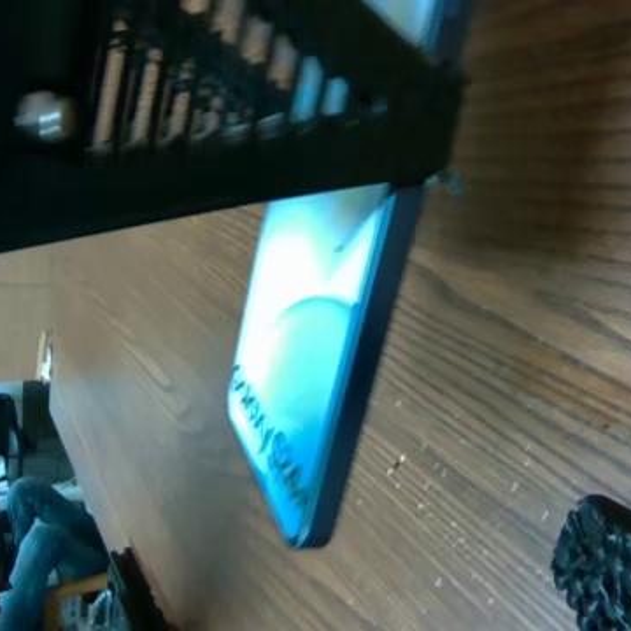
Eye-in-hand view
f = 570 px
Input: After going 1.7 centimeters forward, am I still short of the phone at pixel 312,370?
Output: yes
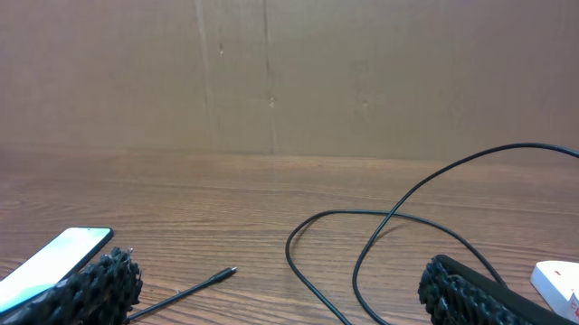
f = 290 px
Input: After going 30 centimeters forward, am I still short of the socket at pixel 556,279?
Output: no
